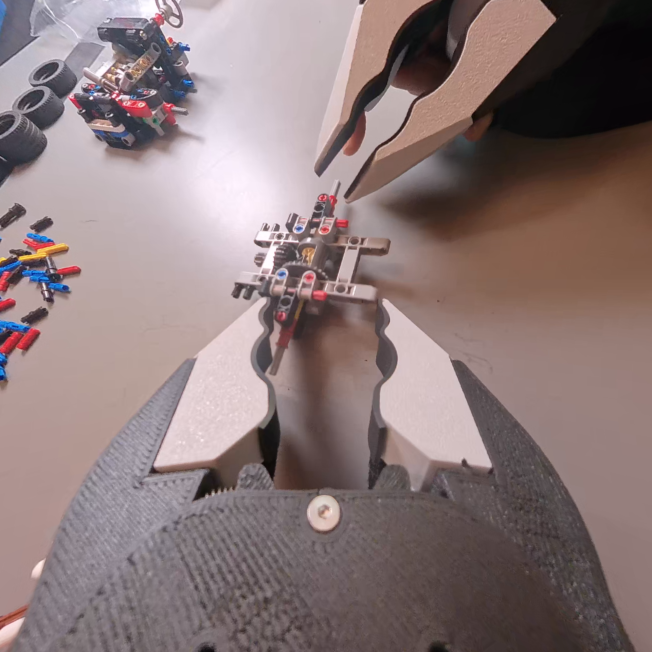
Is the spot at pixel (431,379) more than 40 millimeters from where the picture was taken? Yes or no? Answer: yes
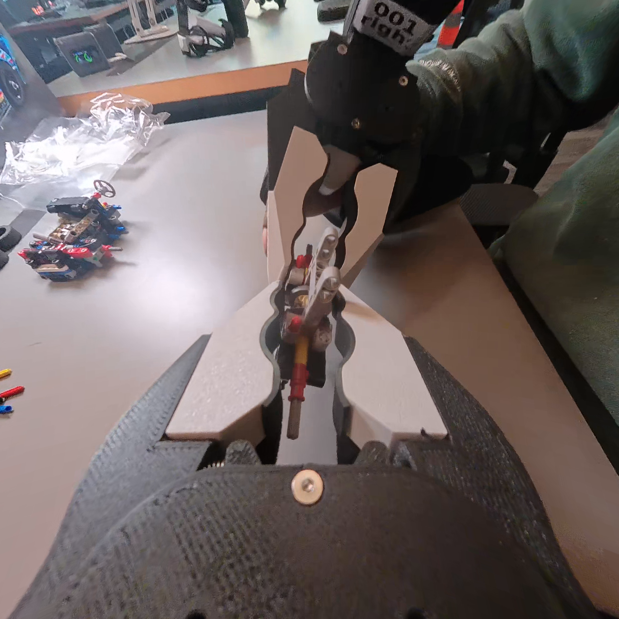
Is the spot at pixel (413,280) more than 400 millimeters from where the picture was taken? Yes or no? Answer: no
